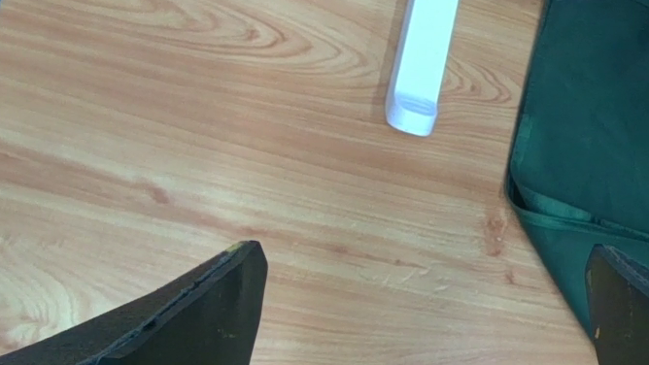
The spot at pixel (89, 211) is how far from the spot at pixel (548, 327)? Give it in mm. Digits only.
292
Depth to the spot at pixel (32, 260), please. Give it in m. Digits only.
0.377
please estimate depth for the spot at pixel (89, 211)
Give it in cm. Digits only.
38.4
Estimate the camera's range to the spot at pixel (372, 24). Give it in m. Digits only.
0.419
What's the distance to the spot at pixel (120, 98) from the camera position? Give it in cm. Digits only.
39.5
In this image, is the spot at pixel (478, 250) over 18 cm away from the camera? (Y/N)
Y
